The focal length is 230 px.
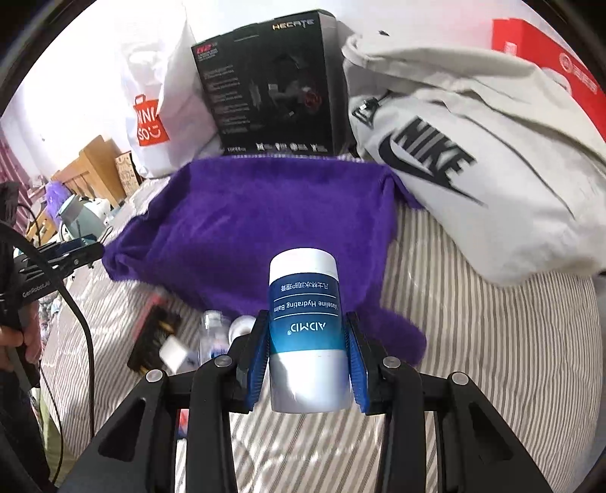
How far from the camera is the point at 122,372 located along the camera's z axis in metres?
0.179

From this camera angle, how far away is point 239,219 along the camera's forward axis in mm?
281

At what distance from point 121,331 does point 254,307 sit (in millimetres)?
205

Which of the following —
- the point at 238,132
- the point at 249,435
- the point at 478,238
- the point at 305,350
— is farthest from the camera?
the point at 238,132

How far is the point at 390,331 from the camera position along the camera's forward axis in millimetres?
151

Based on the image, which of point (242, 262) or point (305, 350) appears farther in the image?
point (242, 262)

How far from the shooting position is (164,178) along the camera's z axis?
0.409 meters

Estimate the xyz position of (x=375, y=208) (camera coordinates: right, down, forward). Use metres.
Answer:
(0.077, -0.056, 0.253)

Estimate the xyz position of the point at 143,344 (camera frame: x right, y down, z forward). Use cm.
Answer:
(-17.3, 9.1, 18.9)

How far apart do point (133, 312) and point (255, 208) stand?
0.694ft

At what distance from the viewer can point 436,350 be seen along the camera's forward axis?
0.542 ft

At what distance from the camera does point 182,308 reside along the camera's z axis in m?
0.223

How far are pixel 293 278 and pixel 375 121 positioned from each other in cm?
24.0

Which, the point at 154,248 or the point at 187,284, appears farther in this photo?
the point at 154,248

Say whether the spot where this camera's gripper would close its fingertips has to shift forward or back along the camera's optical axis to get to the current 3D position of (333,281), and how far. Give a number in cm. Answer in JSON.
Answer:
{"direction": "back", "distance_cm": 2.3}

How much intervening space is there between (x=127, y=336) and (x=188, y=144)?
330mm

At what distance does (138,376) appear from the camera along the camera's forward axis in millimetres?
178

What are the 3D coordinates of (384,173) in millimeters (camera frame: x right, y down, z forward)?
(88, -98, 246)

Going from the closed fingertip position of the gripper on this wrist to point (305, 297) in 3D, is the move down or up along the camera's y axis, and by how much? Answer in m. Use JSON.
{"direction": "up", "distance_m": 0.020}

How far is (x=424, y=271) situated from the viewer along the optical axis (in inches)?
8.35

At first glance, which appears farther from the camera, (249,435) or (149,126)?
(149,126)

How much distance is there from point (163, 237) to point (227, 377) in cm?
28.8

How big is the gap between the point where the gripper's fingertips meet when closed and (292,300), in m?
0.038

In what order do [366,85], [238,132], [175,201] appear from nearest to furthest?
[366,85]
[175,201]
[238,132]

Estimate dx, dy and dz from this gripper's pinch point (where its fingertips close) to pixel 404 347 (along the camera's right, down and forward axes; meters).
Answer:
(0.072, 0.031, 0.027)

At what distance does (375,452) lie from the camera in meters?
0.125

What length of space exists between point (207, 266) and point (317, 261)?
182 millimetres
